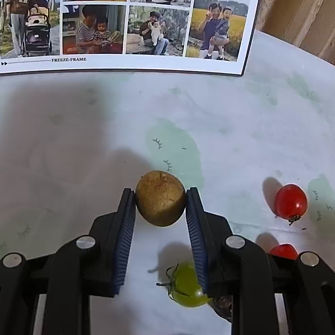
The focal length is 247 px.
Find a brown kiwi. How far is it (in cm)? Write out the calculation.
Location: (160, 198)
Opposite edges: (160, 170), (160, 226)
Apparent span = 226 - 170 = 56 px
True span ≈ 3.0 cm
Depth = focal length × true span / apparent span = 247 × 3.0 / 56 = 13.2 cm
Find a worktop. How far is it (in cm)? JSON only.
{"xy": [82, 129], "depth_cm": 20.0}
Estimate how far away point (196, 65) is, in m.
0.271
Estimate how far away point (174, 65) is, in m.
0.266
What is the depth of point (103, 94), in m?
0.231
